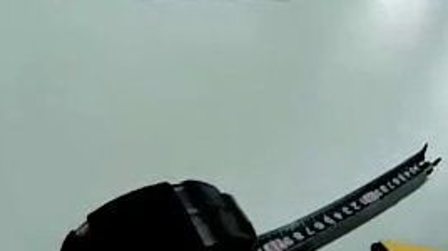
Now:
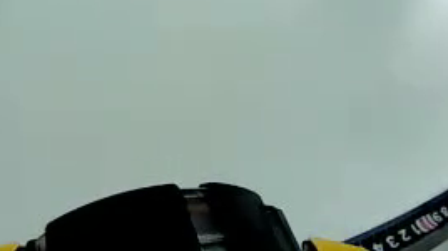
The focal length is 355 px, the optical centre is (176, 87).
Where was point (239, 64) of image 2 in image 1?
[194, 94]
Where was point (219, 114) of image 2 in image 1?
[182, 137]
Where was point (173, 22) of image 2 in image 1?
[133, 58]
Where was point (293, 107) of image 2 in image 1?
[241, 129]
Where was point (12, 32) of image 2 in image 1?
out of view
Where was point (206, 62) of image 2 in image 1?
[166, 93]
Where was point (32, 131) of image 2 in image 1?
[27, 158]
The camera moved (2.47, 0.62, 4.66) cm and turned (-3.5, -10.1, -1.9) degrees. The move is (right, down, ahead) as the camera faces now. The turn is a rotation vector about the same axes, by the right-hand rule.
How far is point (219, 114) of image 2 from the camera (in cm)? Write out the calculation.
Match in image 1: (182, 137)
Lens distortion: small
Without the rotation = (182, 137) rotated by (3.5, 10.1, 1.9) degrees = (244, 117)
Disparity in x = 244 - 219 = 25 px
Pixels from centre = 244 - 176 = 68 px
Depth = (focal length × move right - pixels from centre × move ahead) / disparity = (355 × 2.47 - 68 × 4.66) / 25 = (876.85 - 316.88) / 25 = 559.97 / 25 = 22.4 cm
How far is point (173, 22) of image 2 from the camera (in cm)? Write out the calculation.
Match in image 1: (133, 58)
Lens distortion: small
Without the rotation = (133, 58) rotated by (3.5, 10.1, 1.9) degrees = (197, 36)
Disparity in x = 197 - 173 = 24 px
Pixels from centre = 197 - 176 = 21 px
Depth = (focal length × move right - pixels from centre × move ahead) / disparity = (355 × 2.47 - 21 × 4.66) / 24 = (876.85 - 97.86) / 24 = 778.99 / 24 = 32.5 cm
